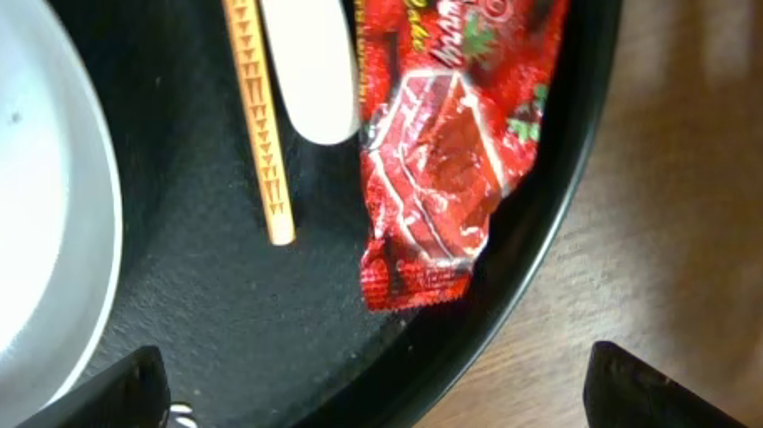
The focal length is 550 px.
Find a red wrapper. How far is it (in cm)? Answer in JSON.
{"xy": [455, 81], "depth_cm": 15.3}
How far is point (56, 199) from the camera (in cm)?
15.3
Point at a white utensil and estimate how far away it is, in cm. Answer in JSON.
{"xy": [305, 14], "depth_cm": 14.3}
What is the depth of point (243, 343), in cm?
17.9
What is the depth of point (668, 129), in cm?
18.5
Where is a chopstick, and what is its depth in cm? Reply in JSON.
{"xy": [250, 66], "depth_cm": 14.4}
